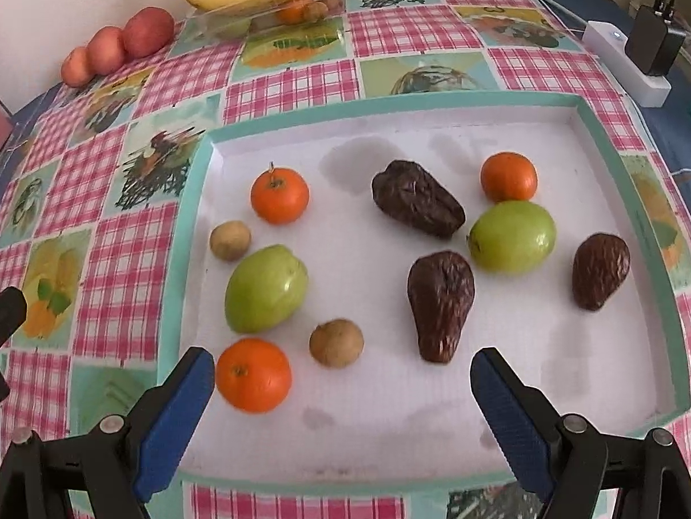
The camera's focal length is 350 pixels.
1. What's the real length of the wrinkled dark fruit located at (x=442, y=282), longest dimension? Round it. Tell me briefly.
The estimate for the length of the wrinkled dark fruit located at (x=442, y=282) is 0.05 m.
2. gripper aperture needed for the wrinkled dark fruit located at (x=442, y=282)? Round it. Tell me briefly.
To fit around the wrinkled dark fruit located at (x=442, y=282), the fingers should spread 0.03 m.
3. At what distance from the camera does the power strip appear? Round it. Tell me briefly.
Measured from the camera, the power strip is 0.24 m away.
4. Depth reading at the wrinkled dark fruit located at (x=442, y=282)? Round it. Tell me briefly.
The distance between the lens and the wrinkled dark fruit located at (x=442, y=282) is 0.16 m.
